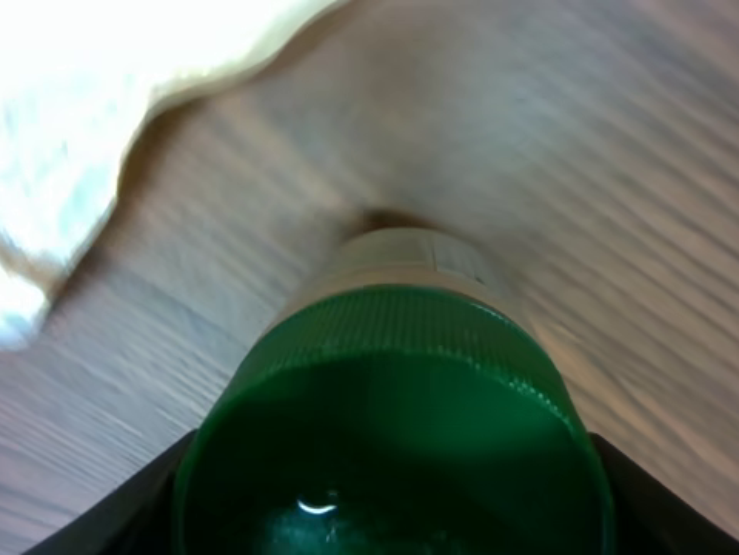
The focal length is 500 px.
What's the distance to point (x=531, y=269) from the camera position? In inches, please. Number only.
6.7

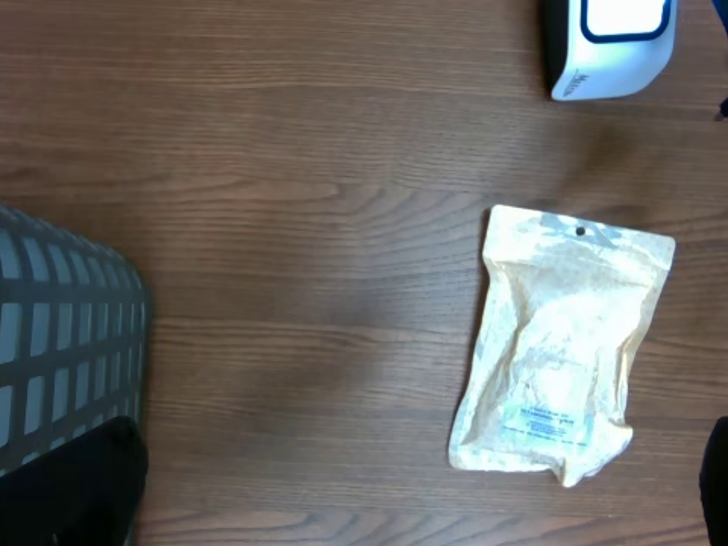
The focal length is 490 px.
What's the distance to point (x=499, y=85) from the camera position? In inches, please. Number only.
17.4

